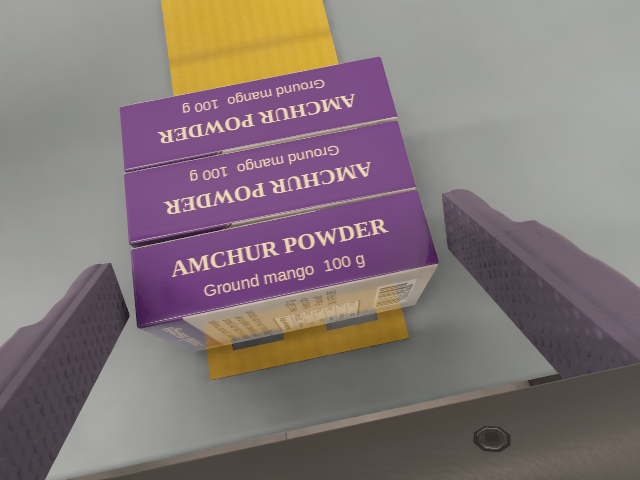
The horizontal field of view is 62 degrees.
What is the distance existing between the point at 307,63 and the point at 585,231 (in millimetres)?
182

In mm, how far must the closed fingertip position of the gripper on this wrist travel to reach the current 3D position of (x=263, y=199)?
24

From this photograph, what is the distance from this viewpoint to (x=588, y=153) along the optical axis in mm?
292

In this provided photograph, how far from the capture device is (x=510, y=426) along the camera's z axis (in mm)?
71

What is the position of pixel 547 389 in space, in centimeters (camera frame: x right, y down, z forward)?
(3.3, 2.2, 7.6)

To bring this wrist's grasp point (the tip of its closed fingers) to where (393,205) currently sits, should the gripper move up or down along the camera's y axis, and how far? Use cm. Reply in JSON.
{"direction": "up", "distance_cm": 1.9}

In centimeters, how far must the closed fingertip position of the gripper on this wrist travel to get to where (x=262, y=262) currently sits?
1.0

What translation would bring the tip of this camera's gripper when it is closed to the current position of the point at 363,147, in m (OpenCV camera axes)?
(0.032, -0.043, 0.007)

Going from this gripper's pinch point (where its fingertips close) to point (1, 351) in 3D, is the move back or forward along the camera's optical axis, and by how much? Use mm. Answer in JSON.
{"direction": "back", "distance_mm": 62}

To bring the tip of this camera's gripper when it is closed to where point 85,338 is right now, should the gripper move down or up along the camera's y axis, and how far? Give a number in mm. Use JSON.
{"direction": "down", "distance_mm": 25}

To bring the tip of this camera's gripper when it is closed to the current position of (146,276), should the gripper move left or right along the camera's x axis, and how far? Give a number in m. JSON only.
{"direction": "left", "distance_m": 0.052}

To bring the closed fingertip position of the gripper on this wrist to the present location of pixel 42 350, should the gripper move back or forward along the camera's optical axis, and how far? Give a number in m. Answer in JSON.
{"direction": "back", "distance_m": 0.065}

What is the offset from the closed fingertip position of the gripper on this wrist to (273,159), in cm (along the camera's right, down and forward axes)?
(-0.5, -3.9, 0.8)

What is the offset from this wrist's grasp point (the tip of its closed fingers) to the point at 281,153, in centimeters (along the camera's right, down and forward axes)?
(-0.1, -4.1, 0.8)

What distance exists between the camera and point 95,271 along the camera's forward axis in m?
0.194

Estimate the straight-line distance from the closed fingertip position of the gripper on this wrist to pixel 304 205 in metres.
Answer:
0.021

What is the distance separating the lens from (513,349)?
0.260 m

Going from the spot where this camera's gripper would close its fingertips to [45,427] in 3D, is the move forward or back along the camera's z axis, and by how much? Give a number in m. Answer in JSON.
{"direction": "back", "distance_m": 0.072}

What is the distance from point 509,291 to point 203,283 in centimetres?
10.9

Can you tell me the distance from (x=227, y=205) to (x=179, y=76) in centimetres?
14.6
